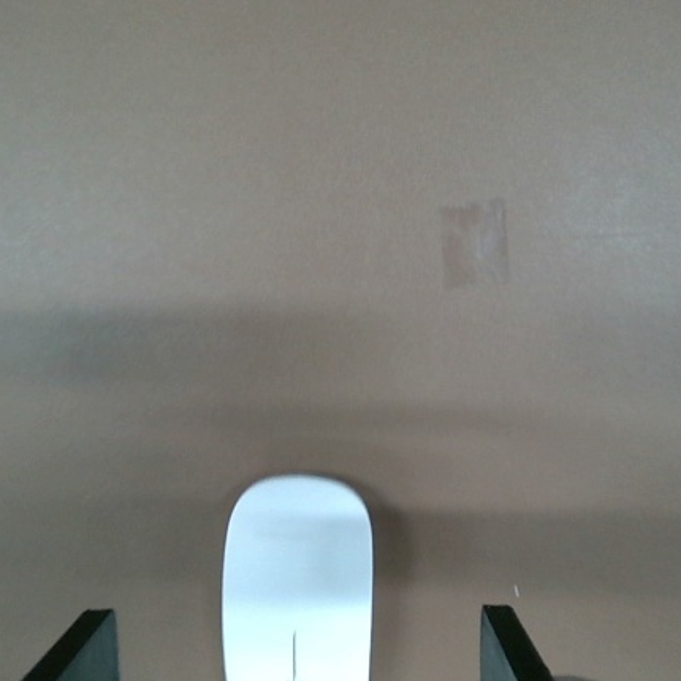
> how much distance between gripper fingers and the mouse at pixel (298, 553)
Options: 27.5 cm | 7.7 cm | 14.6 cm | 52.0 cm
7.7 cm
